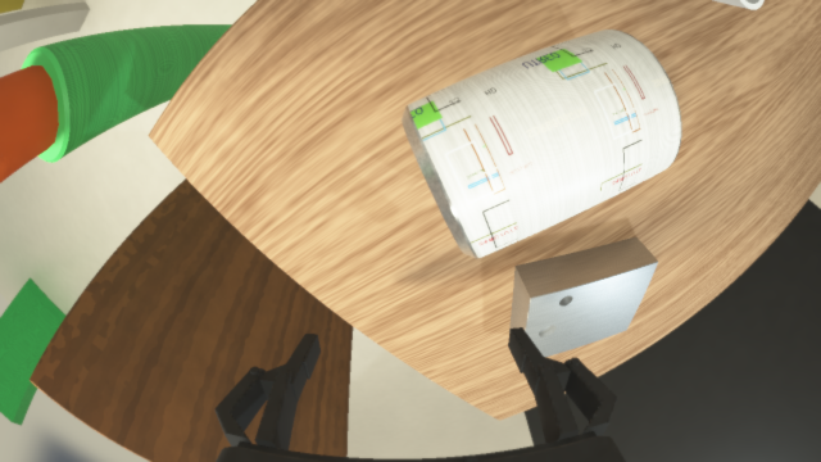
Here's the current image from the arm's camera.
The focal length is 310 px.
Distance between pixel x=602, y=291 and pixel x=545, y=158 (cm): 15.9
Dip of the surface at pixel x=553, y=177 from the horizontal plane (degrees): 5
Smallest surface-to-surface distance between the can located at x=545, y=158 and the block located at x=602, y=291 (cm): 7.0
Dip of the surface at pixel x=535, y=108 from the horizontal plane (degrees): 44
